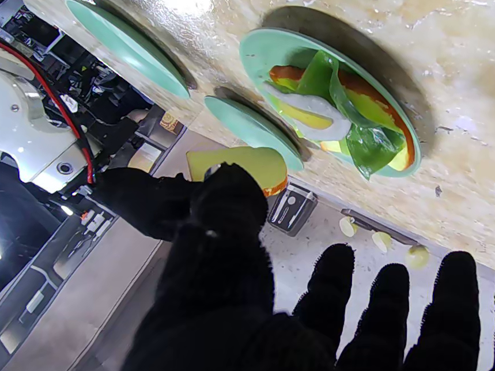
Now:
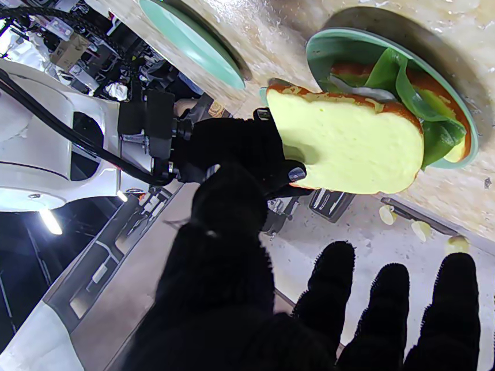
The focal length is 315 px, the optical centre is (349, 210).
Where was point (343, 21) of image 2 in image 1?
[275, 22]
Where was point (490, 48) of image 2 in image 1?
[421, 49]
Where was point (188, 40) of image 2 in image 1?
[125, 45]
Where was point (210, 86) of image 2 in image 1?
[159, 96]
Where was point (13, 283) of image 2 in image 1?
out of view
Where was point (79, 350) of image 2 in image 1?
out of view
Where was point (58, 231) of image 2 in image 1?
out of view
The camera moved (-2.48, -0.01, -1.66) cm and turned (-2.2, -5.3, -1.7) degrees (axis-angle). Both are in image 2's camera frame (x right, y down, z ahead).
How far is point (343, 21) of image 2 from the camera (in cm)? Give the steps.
Match in image 1: (275, 22)
Lens distortion: small
Without the rotation = (275, 22) rotated by (2.2, 5.3, 1.7) degrees = (310, 7)
Disparity in x = 310 − 343 = -33 px
Pixels from centre = 310 − 349 = -39 px
Depth = (focal length × move right − pixels from centre × move ahead) / disparity = (315 × (-2.48) − (-39) × (-1.66)) / (-33) = (-781.2 − 64.74) / (-33) = -845.94 / (-33) = 25.6 cm
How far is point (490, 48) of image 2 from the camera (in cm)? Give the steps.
Match in image 1: (421, 49)
Lens distortion: small
Without the rotation = (421, 49) rotated by (2.2, 5.3, 1.7) degrees = (460, 32)
Disparity in x = 460 − 490 = -30 px
Pixels from centre = 460 − 349 = 111 px
Depth = (focal length × move right − pixels from centre × move ahead) / disparity = (315 × (-2.48) − 111 × (-1.66)) / (-30) = (-781.2 − (-184.26)) / (-30) = -596.94 / (-30) = 19.9 cm
